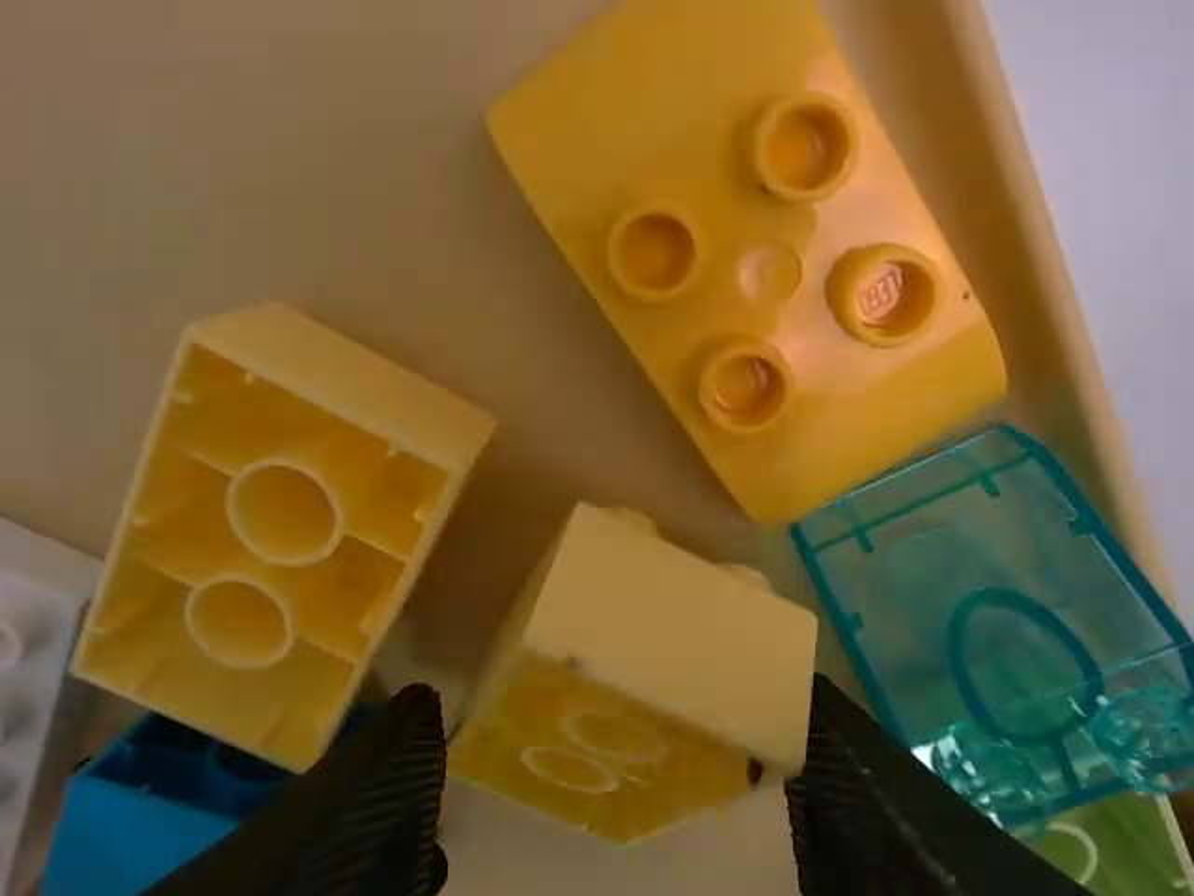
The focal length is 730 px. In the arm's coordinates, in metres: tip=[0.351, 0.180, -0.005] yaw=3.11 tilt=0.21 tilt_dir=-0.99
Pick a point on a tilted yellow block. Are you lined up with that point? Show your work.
Tilted yellow block: at (653, 637)
Spot straight below the gripper: (616, 719)
Gap right in the image ≈ 0.005 m
Gap up in the image ≈ 0.019 m
Image right, in the arm's axes = (cos(yaw), sin(yaw)) = (cos(3.11), sin(3.11)) = (-1.000, 0.032)
Image up, in the arm's axes = (-sin(yaw), cos(yaw)) = (-0.032, -1.000)
Move = gap right · image right + gap up · image up = 0.005 · (-1.000, 0.032) + 0.019 · (-0.032, -1.000) = (-0.006, -0.019) m
New position = tip + move = (0.351, 0.180) + (-0.006, -0.019) = (0.345, 0.161) m
Length of the move = √((-0.006)² + (-0.019)²) = 0.01992 m
Lined up (within 0.02 m)? 0.01992 < 0.02, so yes
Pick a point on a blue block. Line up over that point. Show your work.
Blue block: at (140, 822)
Spot straight below the gripper: (616, 719)
Gap right in the image ≈ -0.056 m
Gap up in the image ≈ -0.007 m
Image right, in the arm's axes = (cos(yaw), sin(yaw)) = (cos(3.11), sin(3.11)) = (-1.000, 0.032)
Image up, in the arm's axes = (-sin(yaw), cos(yaw)) = (-0.032, -1.000)
Move = gap right · image right + gap up · image up = -0.056 · (-1.000, 0.032) + (-0.007) · (-0.032, -1.000) = (0.056, 0.005) m
New position = tip + move = (0.351, 0.180) + (0.056, 0.005) = (0.407, 0.185) m
Length of the move = √(0.056² + 0.005²) = 0.056 m
Lined up to begin with (within 0.02 m)? 0.056 ≥ 0.02, so no
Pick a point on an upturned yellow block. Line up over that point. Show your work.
Upturned yellow block: at (271, 525)
Spot straight below the gripper: (616, 719)
Gap right in the image ≈ -0.040 m
Gap up in the image ≈ 0.028 m
Image right, in the arm's axes = (cos(yaw), sin(yaw)) = (cos(3.11), sin(3.11)) = (-1.000, 0.032)
Image up, in the arm's axes = (-sin(yaw), cos(yaw)) = (-0.032, -1.000)
Move = gap right · image right + gap up · image up = -0.040 · (-1.000, 0.032) + 0.028 · (-0.032, -1.000) = (0.039, -0.029) m
New position = tip + move = (0.351, 0.180) + (0.039, -0.029) = (0.390, 0.151) m
Length of the move = √(0.039² + (-0.029)²) = 0.049 m
Lined up to begin with (within 0.02 m)? 0.049 ≥ 0.02, so no
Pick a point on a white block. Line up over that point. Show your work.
White block: at (38, 654)
Spot straight below the gripper: (616, 719)
Gap right in the image ≈ -0.084 m
Gap up in the image ≈ 0.002 m
Image right, in the arm's axes = (cos(yaw), sin(yaw)) = (cos(3.11), sin(3.11)) = (-1.000, 0.032)
Image up, in the arm's axes = (-sin(yaw), cos(yaw)) = (-0.032, -1.000)
Move = gap right · image right + gap up · image up = -0.084 · (-1.000, 0.032) + 0.002 · (-0.032, -1.000) = (0.084, -0.005) m
New position = tip + move = (0.351, 0.180) + (0.084, -0.005) = (0.435, 0.175) m
Length of the move = √(0.084² + (-0.005)²) = 0.084 m
Lined up to begin with (within 0.02 m)? 0.084 ≥ 0.02, so no
